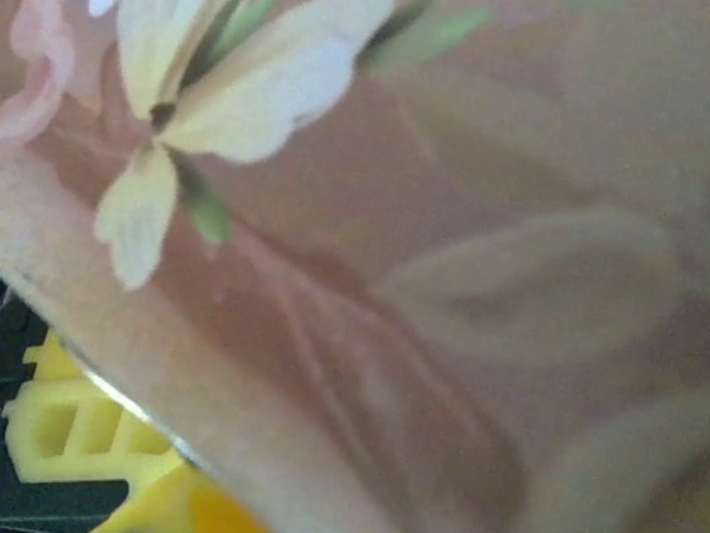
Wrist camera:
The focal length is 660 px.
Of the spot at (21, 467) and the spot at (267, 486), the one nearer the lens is the spot at (267, 486).
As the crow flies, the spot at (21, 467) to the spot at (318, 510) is 3.3 in.
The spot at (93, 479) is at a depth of 4.6 in.
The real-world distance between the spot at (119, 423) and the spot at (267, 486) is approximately 2.6 in.
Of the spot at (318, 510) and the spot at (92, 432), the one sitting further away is the spot at (92, 432).
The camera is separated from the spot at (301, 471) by 2.5 in.
